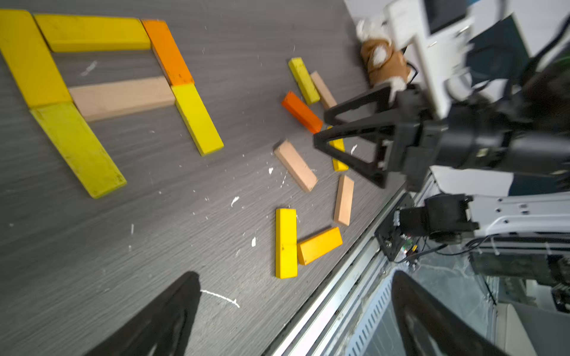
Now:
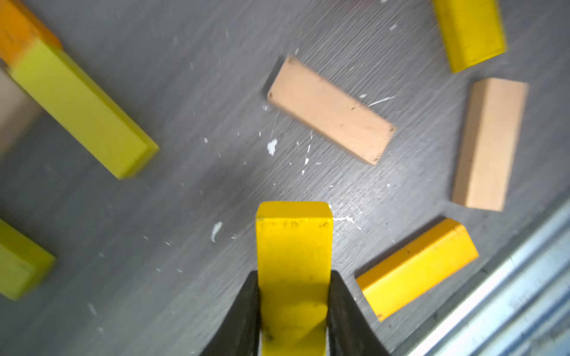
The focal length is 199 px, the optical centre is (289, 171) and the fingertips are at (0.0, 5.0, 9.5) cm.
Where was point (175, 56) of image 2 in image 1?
[240, 117]
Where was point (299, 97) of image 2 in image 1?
[288, 154]
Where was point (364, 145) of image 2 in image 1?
[307, 181]
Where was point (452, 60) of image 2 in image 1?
[334, 166]
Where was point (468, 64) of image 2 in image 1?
[338, 169]
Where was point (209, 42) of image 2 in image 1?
[256, 120]
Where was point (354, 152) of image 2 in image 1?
[303, 183]
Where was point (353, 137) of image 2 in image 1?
[304, 177]
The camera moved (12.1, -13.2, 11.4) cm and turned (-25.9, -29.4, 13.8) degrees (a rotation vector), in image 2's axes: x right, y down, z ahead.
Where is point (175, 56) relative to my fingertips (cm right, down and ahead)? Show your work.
Match in image 1: (240, 117)
Lens distortion: small
With the camera's turn undone = (240, 117) rotated by (25.9, 29.4, -13.8) degrees = (318, 3)
Shift in x = 318 - 175 = 143 px
Pixels from centre = 318 - 289 = 29 px
Depth = (focal length · move right - pixels from centre · move ahead) / shift = (199 · 12.1 - 29 · 11.4) / 143 = (2407.9 - 330.6) / 143 = 2077.3 / 143 = 14.5 cm
Right of the camera ≈ -8.4 cm
Down from the camera ≈ -7.9 cm
Offset = (right, down, depth) - fingertips = (-8.4, -7.9, 14.5) - (0.0, 5.0, 9.5) = (-8.4, -12.9, 5.0) cm
Is that point where the fingertips would close? no
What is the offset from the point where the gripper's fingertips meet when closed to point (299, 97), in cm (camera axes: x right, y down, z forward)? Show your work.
Match in image 1: (288, 154)
Lens distortion: small
With the camera's turn undone = (288, 154) rotated by (25.9, 29.4, -13.8) degrees = (391, 26)
Shift in x = 391 - 299 = 92 px
Pixels from centre = 391 - 289 = 102 px
Depth = (focal length · move right - pixels from centre · move ahead) / shift = (199 · 12.1 - 102 · 11.4) / 92 = (2407.9 - 1162.8) / 92 = 1245.1 / 92 = 13.5 cm
Right of the camera ≈ 0.6 cm
Down from the camera ≈ -4.8 cm
Offset = (right, down, depth) - fingertips = (0.6, -4.8, 13.5) - (0.0, 5.0, 9.5) = (0.6, -9.8, 4.0) cm
Is that point where the fingertips would close? no
